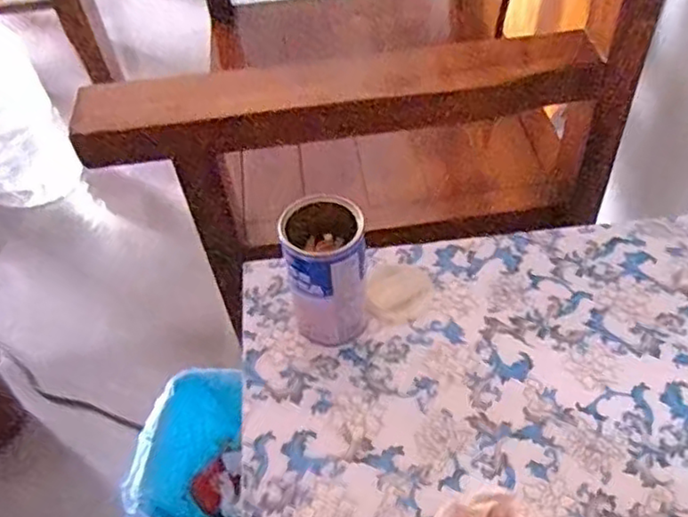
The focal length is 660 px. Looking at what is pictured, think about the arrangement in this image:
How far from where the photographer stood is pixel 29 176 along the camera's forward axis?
159.7cm

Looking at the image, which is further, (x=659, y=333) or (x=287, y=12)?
(x=287, y=12)

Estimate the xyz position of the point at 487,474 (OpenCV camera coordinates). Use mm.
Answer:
(110, 166, 490)

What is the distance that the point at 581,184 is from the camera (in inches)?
31.61

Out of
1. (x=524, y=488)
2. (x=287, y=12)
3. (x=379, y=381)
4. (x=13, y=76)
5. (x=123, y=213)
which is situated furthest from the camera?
(x=123, y=213)

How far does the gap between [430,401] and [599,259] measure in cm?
23.1

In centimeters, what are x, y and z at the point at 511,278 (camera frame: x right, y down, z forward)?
(16.0, 1.9, 61.7)

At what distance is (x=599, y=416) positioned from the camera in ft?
1.683

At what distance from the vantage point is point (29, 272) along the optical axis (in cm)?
145.1

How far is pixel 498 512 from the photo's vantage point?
0.451m

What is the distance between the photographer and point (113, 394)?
1248 mm

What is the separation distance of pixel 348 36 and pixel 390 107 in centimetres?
64.9

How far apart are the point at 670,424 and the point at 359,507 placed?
25.7 cm

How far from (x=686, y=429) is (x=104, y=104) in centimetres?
61.6

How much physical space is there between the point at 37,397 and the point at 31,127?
0.685 metres

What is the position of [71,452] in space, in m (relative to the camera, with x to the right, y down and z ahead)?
(-0.451, 0.324, 1.119)

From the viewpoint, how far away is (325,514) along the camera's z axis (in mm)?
480

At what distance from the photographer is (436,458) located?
502 mm

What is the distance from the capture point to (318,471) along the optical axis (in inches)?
19.80

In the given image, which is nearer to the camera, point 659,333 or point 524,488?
point 524,488

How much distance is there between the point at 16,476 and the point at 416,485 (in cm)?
85.1

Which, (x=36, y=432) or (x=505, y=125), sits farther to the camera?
(x=36, y=432)

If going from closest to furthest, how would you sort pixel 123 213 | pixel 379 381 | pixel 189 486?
1. pixel 379 381
2. pixel 189 486
3. pixel 123 213
